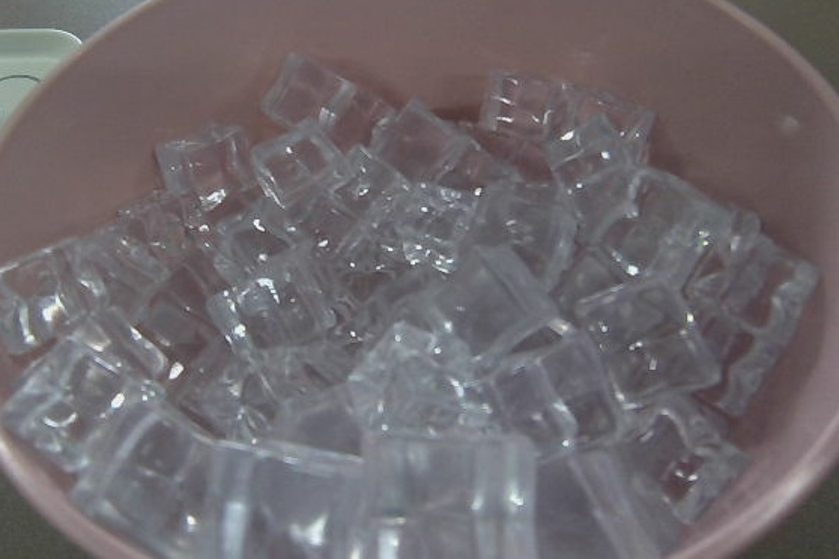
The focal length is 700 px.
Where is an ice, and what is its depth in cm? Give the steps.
Position in the image: (453, 498)
Endpoints: (369, 495), (534, 495)
Span in pixels = 534 - 369 = 165 px
Physical span: about 2.4 cm
Depth = focal length * physical span / span in pixels = 700 * 2.4 / 165 = 10.2 cm
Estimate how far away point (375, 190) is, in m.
0.209
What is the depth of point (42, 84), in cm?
18.9
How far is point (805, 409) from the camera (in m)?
0.136
